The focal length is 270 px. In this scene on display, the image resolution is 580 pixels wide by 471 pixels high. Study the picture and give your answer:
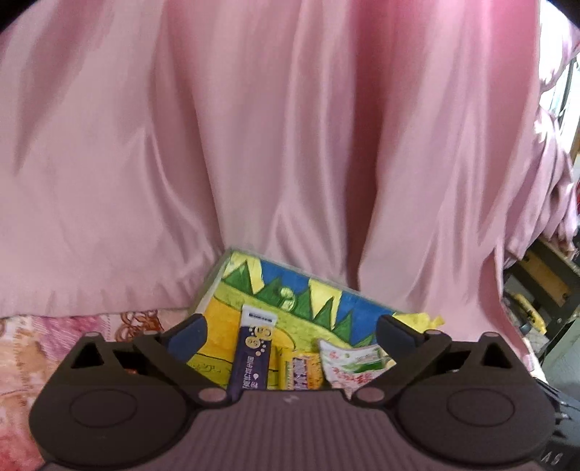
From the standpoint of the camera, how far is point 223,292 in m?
0.331

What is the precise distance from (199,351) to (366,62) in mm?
409

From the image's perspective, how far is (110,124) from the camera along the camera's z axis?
26.1cm

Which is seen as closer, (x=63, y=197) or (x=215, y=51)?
(x=215, y=51)

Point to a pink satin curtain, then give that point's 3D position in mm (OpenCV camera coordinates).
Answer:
(290,145), at (-1, -136, 325)

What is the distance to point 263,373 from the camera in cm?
24.8

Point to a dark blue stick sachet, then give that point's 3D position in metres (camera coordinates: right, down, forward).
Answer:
[252, 355], at (-0.040, 0.107, 0.261)

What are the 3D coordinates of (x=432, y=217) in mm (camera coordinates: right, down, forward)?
(219, -54, 375)

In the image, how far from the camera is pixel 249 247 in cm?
37.8

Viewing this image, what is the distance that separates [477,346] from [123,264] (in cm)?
33.7

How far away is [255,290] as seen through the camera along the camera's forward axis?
0.357 metres

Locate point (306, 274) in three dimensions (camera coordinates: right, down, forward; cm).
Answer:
(2.1, 3.2, 38.4)

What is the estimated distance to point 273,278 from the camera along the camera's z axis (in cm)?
37.2

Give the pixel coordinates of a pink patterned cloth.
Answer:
(54,337)

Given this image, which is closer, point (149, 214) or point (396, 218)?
point (149, 214)

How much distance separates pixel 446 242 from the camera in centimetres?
40.6

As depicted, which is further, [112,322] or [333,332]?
[333,332]

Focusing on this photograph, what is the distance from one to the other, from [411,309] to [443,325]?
7.3cm

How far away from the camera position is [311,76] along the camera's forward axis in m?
0.279

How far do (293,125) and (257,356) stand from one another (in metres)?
0.273

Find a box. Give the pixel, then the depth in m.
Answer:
(326,294), 0.385 m
